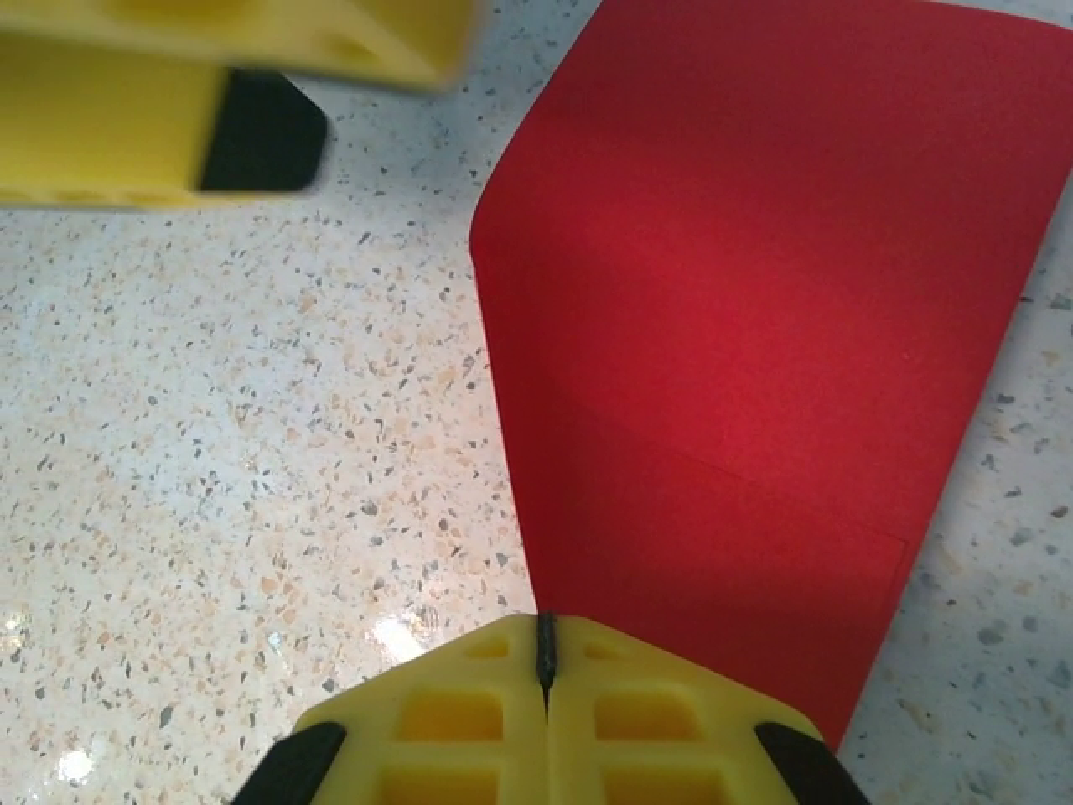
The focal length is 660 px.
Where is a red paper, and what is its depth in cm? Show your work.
Pixel: (765, 213)
Opposite edges: (482, 200), (978, 398)
Span in pixels = √((978 - 482)² + (398 - 200)²) = 534 px
Actual span ≈ 11.9 cm
Depth = focal length · actual span / span in pixels = 660 · 11.9 / 534 = 14.7 cm
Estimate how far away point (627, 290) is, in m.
0.144
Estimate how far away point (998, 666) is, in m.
0.102
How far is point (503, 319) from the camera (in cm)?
15.7
